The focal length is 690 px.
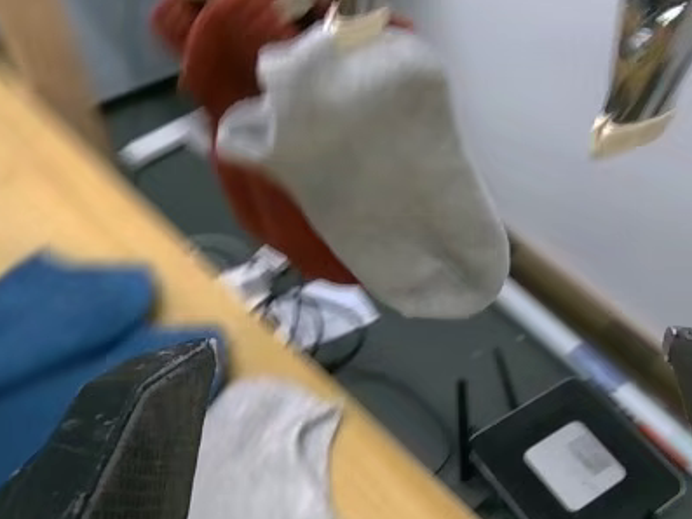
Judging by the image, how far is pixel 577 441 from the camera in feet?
3.180

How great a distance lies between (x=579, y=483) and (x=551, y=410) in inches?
4.73

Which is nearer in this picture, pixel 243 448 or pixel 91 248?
pixel 243 448

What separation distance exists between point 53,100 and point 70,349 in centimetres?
28.9

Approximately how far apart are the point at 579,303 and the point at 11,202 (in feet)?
2.956

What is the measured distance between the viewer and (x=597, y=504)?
0.901 meters

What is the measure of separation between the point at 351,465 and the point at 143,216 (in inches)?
8.82

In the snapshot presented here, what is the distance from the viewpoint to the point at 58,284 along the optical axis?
15.42 inches

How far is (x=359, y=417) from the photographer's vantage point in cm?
34.0

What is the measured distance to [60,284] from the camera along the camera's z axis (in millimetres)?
392

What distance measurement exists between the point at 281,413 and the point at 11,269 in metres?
0.188

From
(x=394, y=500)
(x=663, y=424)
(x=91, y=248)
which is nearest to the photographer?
(x=394, y=500)

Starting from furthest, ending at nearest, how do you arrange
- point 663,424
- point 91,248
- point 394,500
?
1. point 663,424
2. point 91,248
3. point 394,500

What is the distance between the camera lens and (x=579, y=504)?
90.1cm

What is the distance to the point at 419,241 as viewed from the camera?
13.16 inches

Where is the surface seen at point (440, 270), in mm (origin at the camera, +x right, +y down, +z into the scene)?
(48, 6, 345)

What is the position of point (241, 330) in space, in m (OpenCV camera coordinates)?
(-0.057, 0.039, 0.379)

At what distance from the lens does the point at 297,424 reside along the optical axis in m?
0.337

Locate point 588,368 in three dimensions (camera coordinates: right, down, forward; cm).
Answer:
(39.4, 17.6, 107.7)

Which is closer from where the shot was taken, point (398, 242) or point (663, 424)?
point (398, 242)

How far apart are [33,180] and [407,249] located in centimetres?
28.7

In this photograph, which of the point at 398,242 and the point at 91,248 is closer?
the point at 398,242

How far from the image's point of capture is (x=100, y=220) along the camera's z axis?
0.448 m
